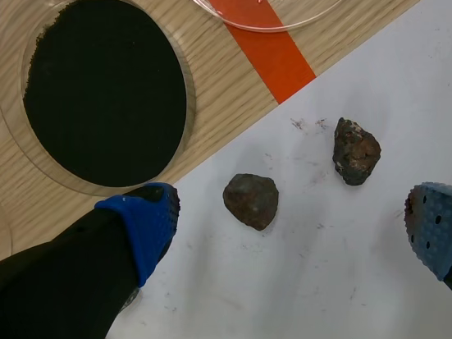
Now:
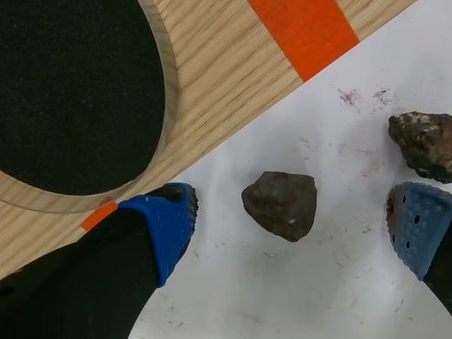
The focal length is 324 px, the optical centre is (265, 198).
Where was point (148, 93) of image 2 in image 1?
[174, 113]
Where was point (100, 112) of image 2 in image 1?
[139, 125]
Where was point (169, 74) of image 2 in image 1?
[190, 101]
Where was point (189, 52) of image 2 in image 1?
[204, 87]
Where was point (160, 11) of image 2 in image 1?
[188, 60]
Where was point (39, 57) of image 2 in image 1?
[104, 86]
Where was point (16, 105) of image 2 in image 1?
[82, 118]
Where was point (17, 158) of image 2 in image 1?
[75, 157]
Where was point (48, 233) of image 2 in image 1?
hidden
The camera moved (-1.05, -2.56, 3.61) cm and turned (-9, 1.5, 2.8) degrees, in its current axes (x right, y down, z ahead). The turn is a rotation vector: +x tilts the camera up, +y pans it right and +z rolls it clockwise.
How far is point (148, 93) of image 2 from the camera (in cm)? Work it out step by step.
Match in image 1: (174, 113)
Lens distortion: small
Corrected for the turn = (174, 113) rotated by (9, -1.5, -2.8) degrees = (154, 60)
Disparity in y = 60 − 93 = -33 px
Pixels from centre = 60 − 198 = -138 px
Depth = (focal length × move down − pixels from centre × move ahead) / disparity = (324 × (-2.56) − (-138) × 3.61) / (-33) = (-829.44 − (-498.18)) / (-33) = -331.26 / (-33) = 10.0 cm
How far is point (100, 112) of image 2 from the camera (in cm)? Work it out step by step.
Match in image 1: (139, 125)
Lens distortion: small
Corrected for the turn = (139, 125) rotated by (9, -1.5, -2.8) degrees = (118, 75)
Disparity in y = 75 − 112 = -37 px
Pixels from centre = 75 − 198 = -123 px
Depth = (focal length × move down − pixels from centre × move ahead) / disparity = (324 × (-2.56) − (-123) × 3.61) / (-37) = (-829.44 − (-444.03)) / (-37) = -385.41 / (-37) = 10.4 cm
